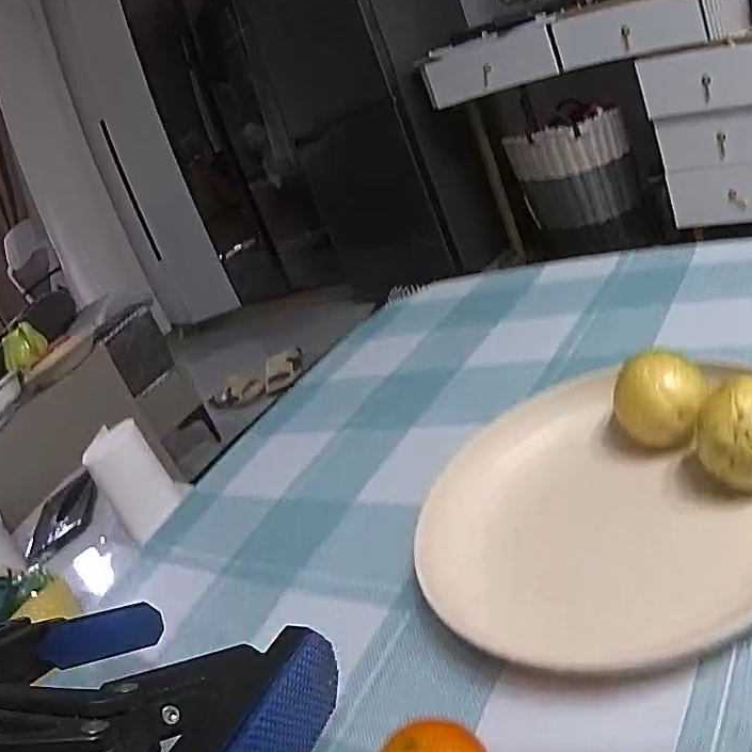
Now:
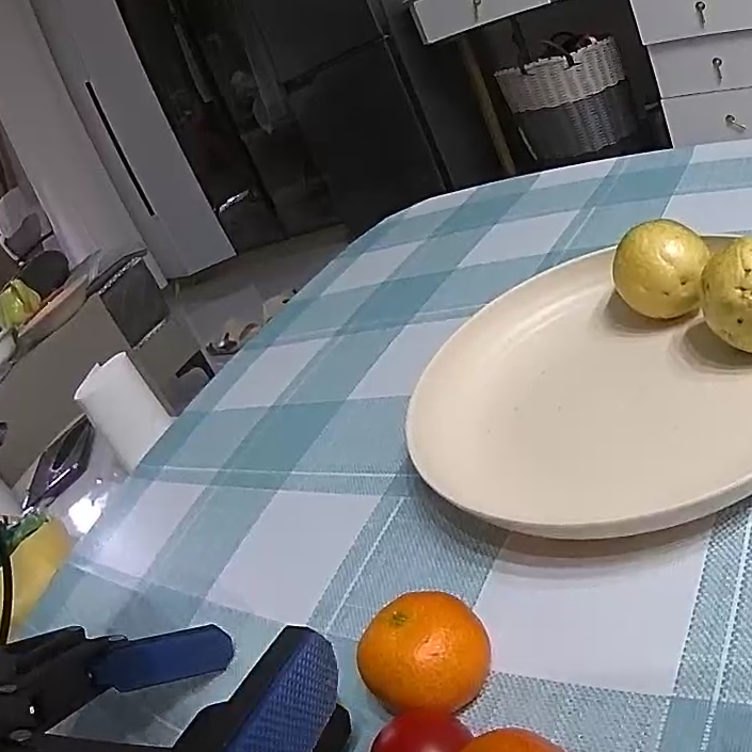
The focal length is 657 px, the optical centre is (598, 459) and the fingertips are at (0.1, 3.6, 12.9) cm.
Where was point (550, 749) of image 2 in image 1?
out of view
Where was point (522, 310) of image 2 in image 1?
[524, 429]
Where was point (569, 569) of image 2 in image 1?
[563, 700]
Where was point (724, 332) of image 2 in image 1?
[717, 470]
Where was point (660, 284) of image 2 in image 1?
[658, 417]
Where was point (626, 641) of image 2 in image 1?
out of view
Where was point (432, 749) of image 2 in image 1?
out of view
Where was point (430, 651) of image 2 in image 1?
out of view
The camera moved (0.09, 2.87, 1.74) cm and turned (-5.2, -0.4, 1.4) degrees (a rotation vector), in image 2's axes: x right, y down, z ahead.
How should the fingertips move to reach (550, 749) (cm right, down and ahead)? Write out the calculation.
Match in image 1: out of view, so can't triangulate
Depth ≈ 14.0 cm
Right of the camera ≈ -1.1 cm
Down from the camera ≈ 6.6 cm
From the fingertips = (right, down, depth) - fingertips = (-1.1, 6.6, 14.0) - (0.1, 3.6, 12.9) = (-1.2, 3.0, 1.1) cm
Between the fingers? no
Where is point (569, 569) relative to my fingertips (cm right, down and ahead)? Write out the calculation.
Match in image 1: (563, 700)
Lens distortion: too large to triangulate
Depth ≈ 21.5 cm
Right of the camera = (x - centre x) · depth / focal length = (569 - 598) · 21.5 / 657 = -0.9 cm
Down from the camera = (y - centre y) · depth / focal length = (569 - 459) · 21.5 / 657 = 3.6 cm
From the fingertips = (right, down, depth) - fingertips = (-0.9, 3.6, 21.5) - (0.1, 3.6, 12.9) = (-1.0, 0.0, 8.6) cm
Between the fingers? no
